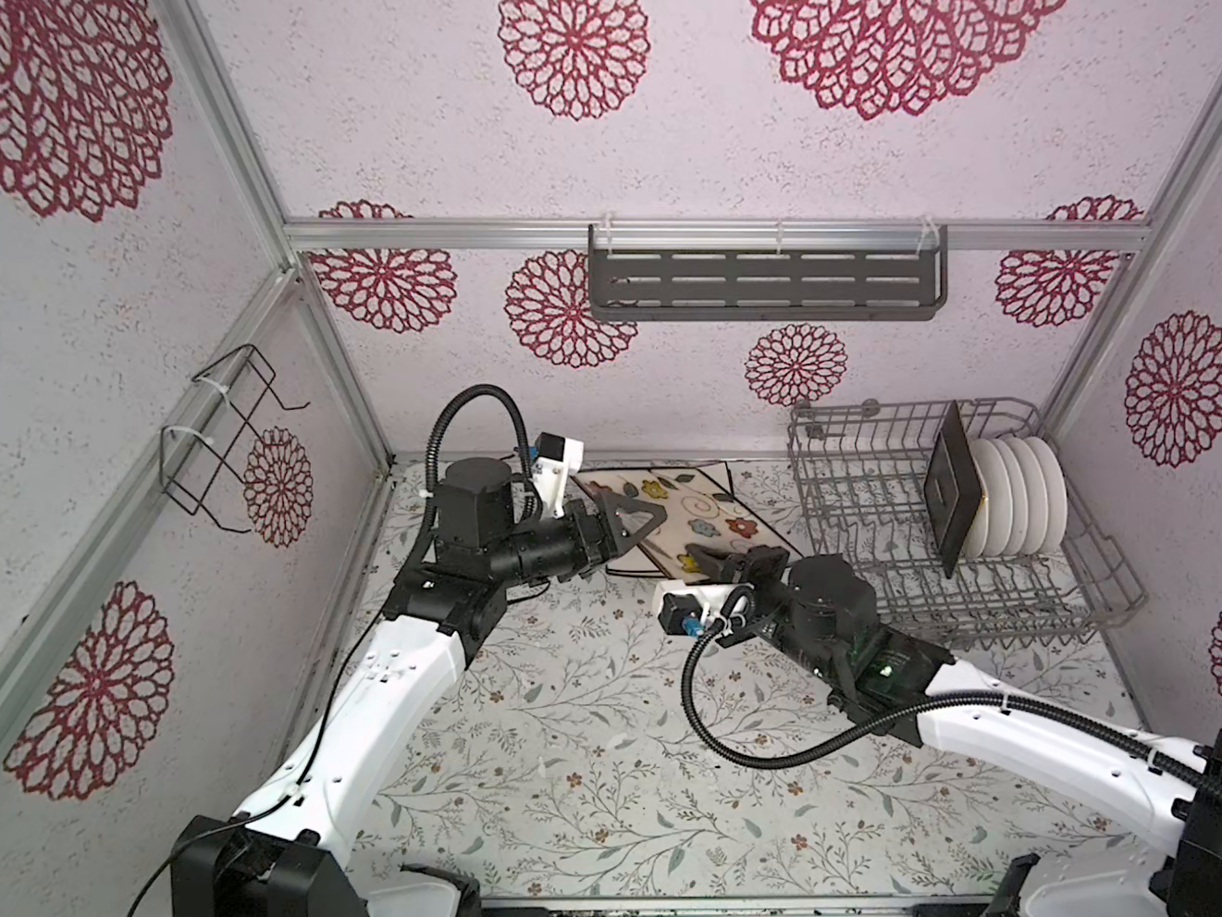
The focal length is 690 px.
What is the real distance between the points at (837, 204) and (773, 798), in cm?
78.7
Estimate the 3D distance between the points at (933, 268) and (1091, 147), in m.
0.23
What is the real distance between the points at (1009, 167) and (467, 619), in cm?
87.8
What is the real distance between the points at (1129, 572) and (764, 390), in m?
0.61
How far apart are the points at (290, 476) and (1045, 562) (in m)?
1.15
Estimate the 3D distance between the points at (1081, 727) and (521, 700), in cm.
68.3
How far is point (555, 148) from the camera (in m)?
0.88
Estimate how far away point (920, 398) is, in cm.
119.6
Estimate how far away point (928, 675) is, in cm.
56.0
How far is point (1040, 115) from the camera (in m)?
0.85
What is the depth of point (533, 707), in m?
0.94
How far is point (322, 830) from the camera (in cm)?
41.5
